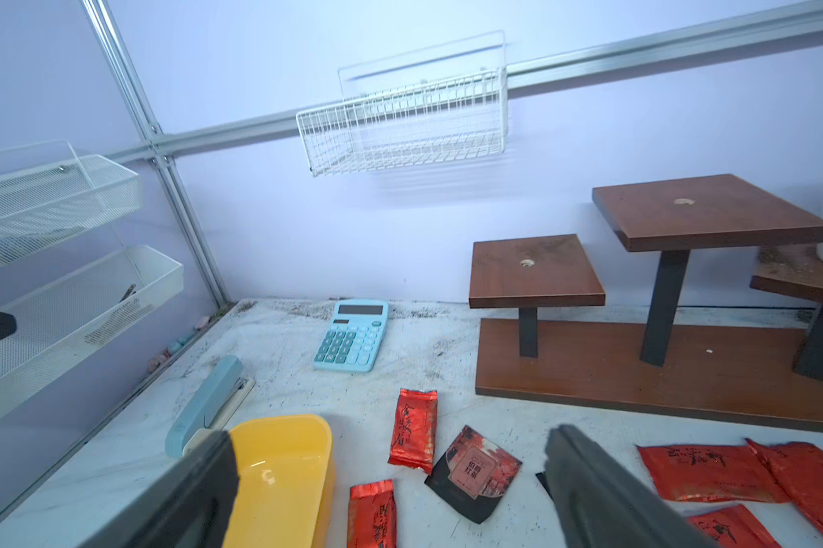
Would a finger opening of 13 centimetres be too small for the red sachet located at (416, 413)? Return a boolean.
false

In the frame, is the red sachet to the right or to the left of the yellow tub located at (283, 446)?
right

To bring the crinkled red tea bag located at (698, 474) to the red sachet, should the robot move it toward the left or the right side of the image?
left

